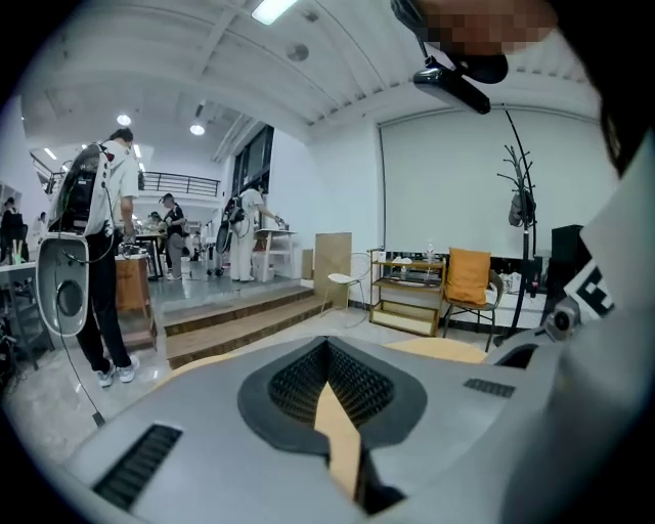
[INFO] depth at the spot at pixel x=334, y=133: 201.5 centimeters
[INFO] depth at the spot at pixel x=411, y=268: 174.5 centimeters
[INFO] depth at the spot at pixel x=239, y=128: 376.8 centimeters
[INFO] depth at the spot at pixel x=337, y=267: 210.4 centimeters
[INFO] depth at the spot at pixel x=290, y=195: 269.4 centimeters
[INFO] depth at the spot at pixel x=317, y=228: 232.3 centimeters
